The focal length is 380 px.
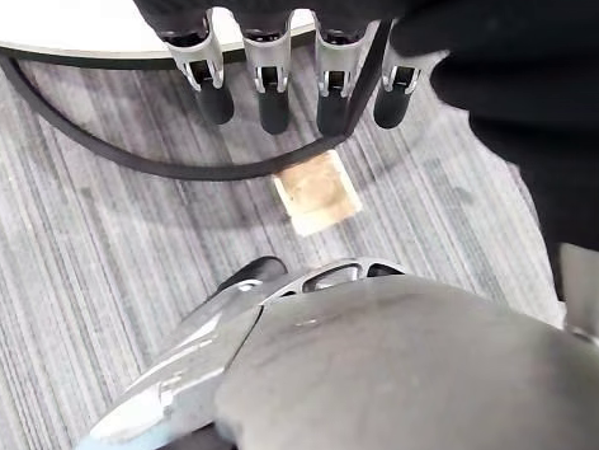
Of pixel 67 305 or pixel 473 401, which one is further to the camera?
pixel 67 305

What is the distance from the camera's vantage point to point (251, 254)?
61.6cm

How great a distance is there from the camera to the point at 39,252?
60.2cm

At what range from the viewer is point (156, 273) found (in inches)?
23.82

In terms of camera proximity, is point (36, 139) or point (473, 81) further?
point (36, 139)

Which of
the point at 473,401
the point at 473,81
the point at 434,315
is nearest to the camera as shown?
the point at 473,81

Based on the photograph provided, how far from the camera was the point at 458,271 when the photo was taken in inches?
24.30

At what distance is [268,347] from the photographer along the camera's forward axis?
14.6 centimetres

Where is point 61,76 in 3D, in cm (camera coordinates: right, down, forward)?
(-38.6, -24.0, 64.2)

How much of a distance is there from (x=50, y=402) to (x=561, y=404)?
2.214ft

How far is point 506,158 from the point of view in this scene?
0.072m

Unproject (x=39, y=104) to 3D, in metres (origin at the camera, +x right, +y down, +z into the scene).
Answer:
(-0.411, -0.190, 0.627)

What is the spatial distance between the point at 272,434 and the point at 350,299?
0.069 meters

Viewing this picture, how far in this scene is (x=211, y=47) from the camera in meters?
0.133

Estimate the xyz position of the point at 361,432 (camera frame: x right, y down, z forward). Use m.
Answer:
(0.015, 0.050, 0.092)

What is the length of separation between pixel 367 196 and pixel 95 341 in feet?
1.549

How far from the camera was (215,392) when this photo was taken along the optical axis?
0.134 metres

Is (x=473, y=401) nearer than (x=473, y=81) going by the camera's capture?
No

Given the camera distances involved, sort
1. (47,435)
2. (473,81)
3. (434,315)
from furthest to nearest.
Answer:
(47,435)
(434,315)
(473,81)

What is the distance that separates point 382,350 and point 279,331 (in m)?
0.050

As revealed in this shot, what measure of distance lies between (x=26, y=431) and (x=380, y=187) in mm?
636

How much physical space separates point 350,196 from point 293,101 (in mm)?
190

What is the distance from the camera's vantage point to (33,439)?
56.0 centimetres
